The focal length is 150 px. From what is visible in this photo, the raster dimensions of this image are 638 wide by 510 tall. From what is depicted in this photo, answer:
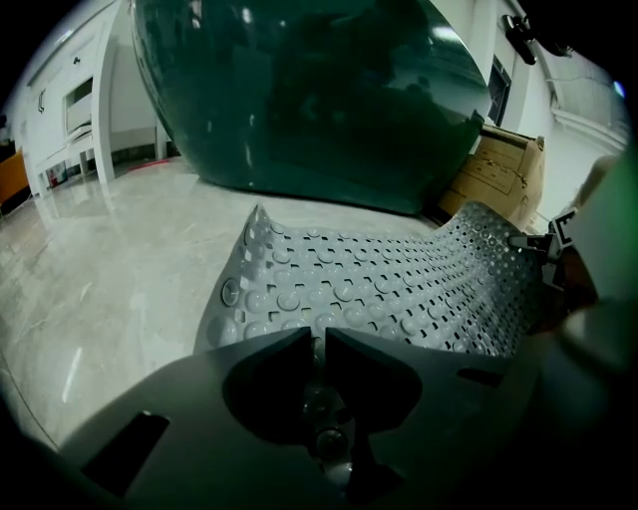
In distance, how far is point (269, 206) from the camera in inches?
10.83

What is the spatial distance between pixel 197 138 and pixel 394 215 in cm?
55.4

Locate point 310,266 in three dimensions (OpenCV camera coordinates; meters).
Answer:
(-0.010, 0.011, 0.157)

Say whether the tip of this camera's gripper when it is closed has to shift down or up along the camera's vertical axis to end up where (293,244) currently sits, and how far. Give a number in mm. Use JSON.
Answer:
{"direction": "up", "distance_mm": 66}

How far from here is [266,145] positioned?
22.8 cm

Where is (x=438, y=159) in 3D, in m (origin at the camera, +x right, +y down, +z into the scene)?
(0.322, -0.261, 0.306)

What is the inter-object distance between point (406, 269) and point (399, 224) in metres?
0.263

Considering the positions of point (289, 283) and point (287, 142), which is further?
point (287, 142)

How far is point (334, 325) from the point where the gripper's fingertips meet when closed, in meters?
0.019

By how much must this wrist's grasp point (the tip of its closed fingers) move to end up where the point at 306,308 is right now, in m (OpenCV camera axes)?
(-0.020, -0.006, 0.022)

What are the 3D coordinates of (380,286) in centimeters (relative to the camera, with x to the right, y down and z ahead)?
(6.7, 3.4, 15.8)

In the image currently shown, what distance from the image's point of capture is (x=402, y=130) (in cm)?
23.3

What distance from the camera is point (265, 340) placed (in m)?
0.078

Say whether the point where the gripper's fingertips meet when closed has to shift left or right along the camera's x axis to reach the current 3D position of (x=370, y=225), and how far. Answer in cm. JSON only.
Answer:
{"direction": "right", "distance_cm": 10.7}

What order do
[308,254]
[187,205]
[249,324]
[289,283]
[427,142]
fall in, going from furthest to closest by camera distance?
[427,142] > [187,205] > [308,254] > [289,283] > [249,324]

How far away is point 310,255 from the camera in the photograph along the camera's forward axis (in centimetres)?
16.8

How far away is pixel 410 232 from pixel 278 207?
1.133 feet

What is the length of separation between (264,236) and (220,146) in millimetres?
227

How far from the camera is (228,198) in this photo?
26.6 cm

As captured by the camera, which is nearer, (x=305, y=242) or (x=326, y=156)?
(x=305, y=242)

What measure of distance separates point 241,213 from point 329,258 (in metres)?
0.172

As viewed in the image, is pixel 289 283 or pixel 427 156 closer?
pixel 289 283

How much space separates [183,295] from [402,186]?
49.1cm

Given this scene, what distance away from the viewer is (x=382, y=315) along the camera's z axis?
0.139 m

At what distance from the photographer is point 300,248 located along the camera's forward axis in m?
0.172

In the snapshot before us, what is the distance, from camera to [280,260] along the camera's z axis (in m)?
0.154

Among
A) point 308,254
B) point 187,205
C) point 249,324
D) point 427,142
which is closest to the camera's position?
point 249,324
